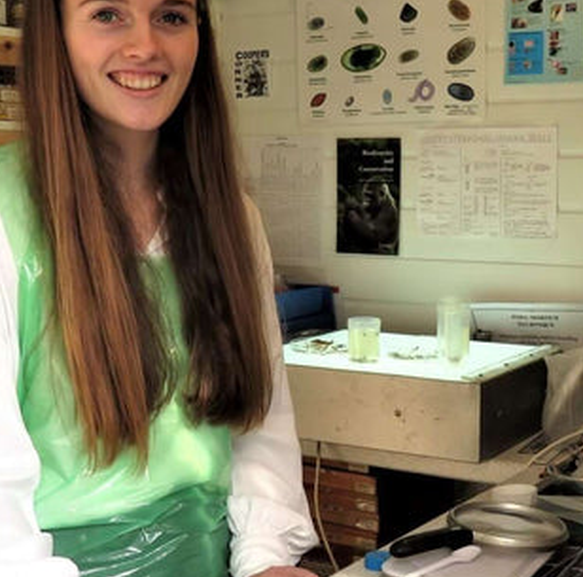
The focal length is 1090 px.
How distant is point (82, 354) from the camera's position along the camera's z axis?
126cm

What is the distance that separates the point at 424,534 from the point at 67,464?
1.56 ft

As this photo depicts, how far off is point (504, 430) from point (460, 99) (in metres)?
0.99

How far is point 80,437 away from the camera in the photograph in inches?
50.7

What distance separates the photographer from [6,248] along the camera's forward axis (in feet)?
4.09

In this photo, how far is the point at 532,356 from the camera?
8.21 ft

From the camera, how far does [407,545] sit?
1.40 m

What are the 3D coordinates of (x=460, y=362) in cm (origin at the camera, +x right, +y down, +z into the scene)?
(38, 17, 248)

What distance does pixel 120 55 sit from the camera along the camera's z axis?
1.30 metres

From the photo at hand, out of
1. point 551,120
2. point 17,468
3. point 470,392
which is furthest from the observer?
point 551,120

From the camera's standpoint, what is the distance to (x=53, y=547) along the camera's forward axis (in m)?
1.30

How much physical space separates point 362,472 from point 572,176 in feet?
2.99

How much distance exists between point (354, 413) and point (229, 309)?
1.04 m

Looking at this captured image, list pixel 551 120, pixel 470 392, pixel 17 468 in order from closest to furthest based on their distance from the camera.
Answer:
pixel 17 468 → pixel 470 392 → pixel 551 120

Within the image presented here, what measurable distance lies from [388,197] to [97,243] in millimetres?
1873

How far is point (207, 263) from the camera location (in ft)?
4.76

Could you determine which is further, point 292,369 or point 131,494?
point 292,369

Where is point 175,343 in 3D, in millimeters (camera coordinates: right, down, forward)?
(-150, 71, 1401)

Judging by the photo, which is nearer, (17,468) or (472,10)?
(17,468)

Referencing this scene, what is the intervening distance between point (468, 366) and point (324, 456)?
393 mm

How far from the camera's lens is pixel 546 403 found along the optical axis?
2.50 meters

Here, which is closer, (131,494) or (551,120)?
(131,494)

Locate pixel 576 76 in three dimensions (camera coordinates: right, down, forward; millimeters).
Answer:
(688, -511, 2755)
